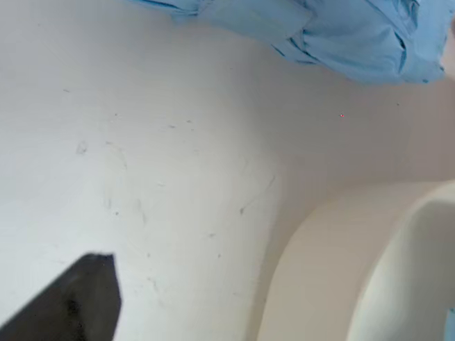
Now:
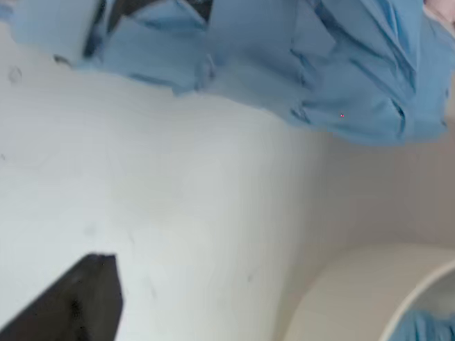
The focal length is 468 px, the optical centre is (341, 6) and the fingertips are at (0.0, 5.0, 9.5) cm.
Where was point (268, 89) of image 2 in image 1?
[270, 13]
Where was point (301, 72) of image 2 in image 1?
out of view
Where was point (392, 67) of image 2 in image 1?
[395, 1]
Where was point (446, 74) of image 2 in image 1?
[445, 19]
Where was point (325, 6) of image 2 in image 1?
out of view
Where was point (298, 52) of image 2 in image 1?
out of view
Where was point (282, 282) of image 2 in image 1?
[273, 215]
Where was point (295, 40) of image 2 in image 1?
out of view
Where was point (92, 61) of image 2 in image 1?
out of view
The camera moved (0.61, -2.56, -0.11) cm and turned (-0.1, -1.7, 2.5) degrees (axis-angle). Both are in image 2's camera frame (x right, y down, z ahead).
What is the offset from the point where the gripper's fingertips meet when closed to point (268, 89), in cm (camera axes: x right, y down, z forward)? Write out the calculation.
In image 1: (270, 13)
Lens distortion: small
With the camera's turn undone = (270, 13) rotated by (0.1, 1.7, -2.5) degrees = (284, 15)
Shift in y = 15 − 89 = -74 px
Pixels from centre = 15 − 6 = 9 px
Depth = (focal length × move down − pixels from centre × move ahead) ÷ shift = (468 × (-2.56) − 9 × (-0.11)) ÷ (-74) = (-1198.08 − (-0.99)) ÷ (-74) = -1197.09 ÷ (-74) = 16.2 cm
Right of the camera ≈ -2.5 cm
Down from the camera ≈ 2.7 cm
From the fingertips = (right, down, depth) − fingertips = (-2.5, 2.7, 16.2) − (0.0, 5.0, 9.5) = (-2.5, -2.3, 6.7) cm
Between the fingers? no
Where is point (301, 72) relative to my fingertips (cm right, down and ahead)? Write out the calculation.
In image 1: out of view, so can't triangulate
Depth ≈ 17.2 cm
Right of the camera = (x − centre x) × depth ÷ focal length = (301 − 341) × 17.2 ÷ 468 = -1.5 cm
Down from the camera = (y − centre y) × depth ÷ focal length = (72 − 6) × 17.2 ÷ 468 = 2.4 cm
From the fingertips = (right, down, depth) − fingertips = (-1.5, 2.4, 17.2) − (0.0, 5.0, 9.5) = (-1.5, -2.6, 7.7) cm
Between the fingers? no
